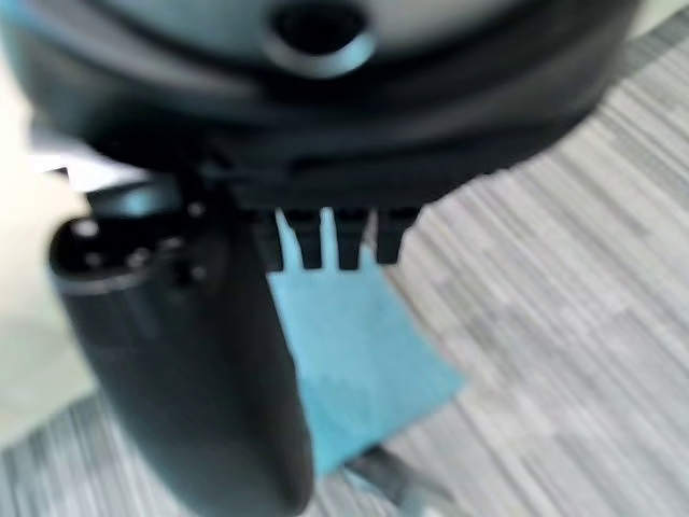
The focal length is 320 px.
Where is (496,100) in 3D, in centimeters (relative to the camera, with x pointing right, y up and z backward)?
(2.5, 2.7, -5.3)

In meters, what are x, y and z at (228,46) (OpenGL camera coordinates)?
(-0.016, 0.030, -0.045)

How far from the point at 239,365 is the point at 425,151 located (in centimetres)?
5.5

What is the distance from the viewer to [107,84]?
47mm

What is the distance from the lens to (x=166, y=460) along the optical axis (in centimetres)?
6.9

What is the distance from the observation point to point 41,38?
0.04 m

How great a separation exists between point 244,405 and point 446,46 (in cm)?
7.4

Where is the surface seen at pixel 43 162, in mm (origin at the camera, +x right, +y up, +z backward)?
(-51, 18, -54)

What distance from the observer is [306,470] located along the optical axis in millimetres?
88

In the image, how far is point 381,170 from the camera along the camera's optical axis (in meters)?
0.06

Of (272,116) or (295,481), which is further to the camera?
(295,481)

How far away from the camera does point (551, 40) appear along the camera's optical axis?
0.154 ft

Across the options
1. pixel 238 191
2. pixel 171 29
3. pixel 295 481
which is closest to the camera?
pixel 171 29

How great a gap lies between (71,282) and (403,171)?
0.06 m

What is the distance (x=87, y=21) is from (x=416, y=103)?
1.81 inches

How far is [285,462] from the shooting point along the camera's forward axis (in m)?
0.08

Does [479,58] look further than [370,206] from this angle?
No

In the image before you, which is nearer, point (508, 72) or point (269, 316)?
point (508, 72)

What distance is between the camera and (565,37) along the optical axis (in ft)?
0.15

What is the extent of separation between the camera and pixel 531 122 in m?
0.06

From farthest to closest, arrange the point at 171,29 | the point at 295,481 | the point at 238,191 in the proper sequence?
the point at 295,481 → the point at 238,191 → the point at 171,29
